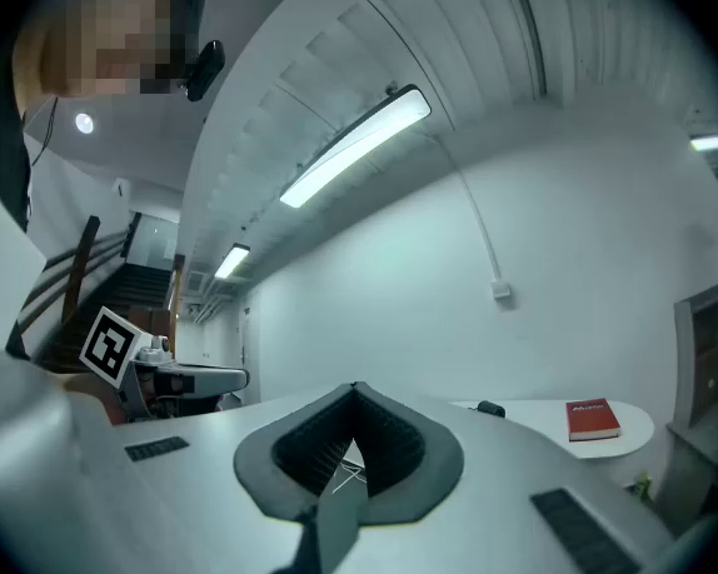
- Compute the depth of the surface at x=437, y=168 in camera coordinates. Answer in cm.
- 121.4 cm
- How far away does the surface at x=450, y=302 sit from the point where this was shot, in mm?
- 1051 mm
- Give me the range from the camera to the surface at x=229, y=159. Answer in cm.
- 117.3 cm
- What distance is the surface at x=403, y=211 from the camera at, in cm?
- 135.1 cm
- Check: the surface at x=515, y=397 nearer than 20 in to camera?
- nope
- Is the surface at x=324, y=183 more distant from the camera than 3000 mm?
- nope
